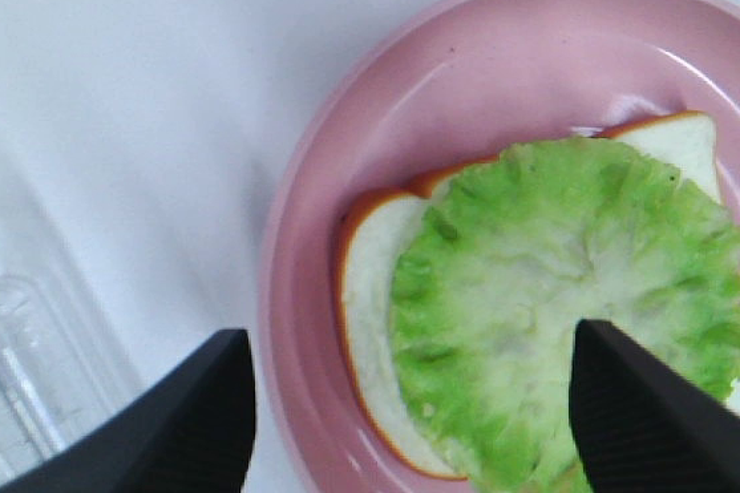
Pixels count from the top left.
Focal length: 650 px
Prompt: Operator check: the lettuce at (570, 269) left or right of TCP?
Response: right

Prompt: How far must I push the gripper forward so the fingertips line up with the lettuce? Report lengths in centimetres. Number only.
Response: 8.0

